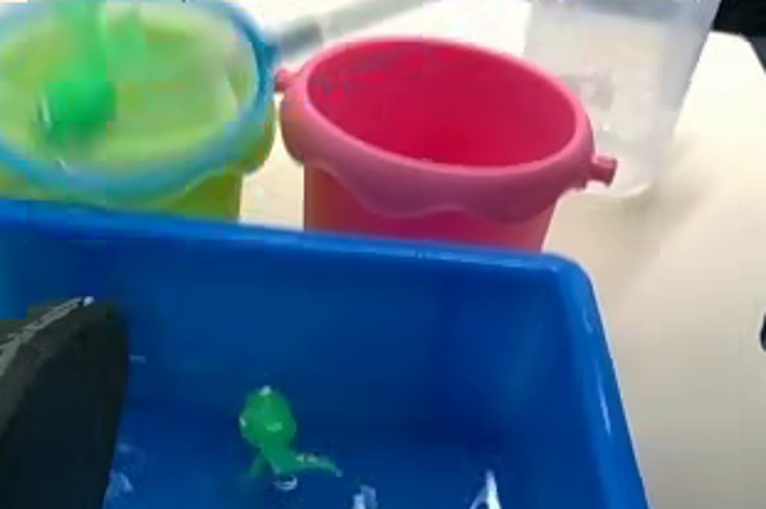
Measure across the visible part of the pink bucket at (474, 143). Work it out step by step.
Physical size ≈ 10.3 cm
Endpoints: (283, 126), (593, 154)
Size in the image = √((593 − 283)² + (154 − 126)²) = 311 px
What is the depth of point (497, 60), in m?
0.386
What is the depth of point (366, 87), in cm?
38.7
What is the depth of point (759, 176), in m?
0.529
